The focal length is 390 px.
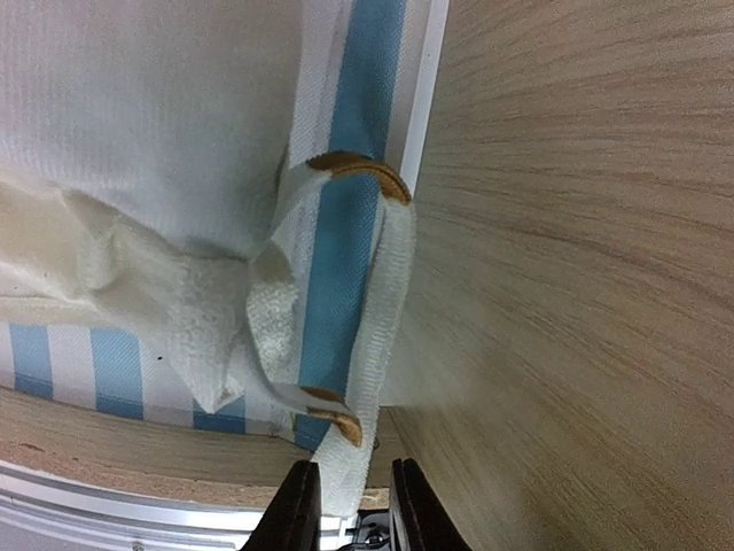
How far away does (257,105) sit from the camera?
107mm

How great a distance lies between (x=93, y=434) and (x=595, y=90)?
18.1 centimetres

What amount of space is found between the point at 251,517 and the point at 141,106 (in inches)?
11.13

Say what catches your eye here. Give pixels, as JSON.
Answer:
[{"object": "white tie strap", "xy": [384, 310]}]

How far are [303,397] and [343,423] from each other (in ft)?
0.05

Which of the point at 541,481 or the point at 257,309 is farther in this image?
the point at 257,309

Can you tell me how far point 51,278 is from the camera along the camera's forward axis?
4.17 inches

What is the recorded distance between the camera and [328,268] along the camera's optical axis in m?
0.14

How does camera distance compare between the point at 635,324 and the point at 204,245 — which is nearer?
the point at 635,324

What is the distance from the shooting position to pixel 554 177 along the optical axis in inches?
3.02

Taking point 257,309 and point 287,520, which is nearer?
point 287,520

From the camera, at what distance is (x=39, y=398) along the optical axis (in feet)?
0.40

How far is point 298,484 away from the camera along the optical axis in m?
0.08

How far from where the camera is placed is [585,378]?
6.4 cm

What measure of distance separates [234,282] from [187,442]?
0.210 ft

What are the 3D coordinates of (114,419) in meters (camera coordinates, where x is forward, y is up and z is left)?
(0.126, -0.055, 0.095)

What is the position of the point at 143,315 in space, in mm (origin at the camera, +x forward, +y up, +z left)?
(114, -13, 69)

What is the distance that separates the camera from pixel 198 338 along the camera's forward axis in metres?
0.12
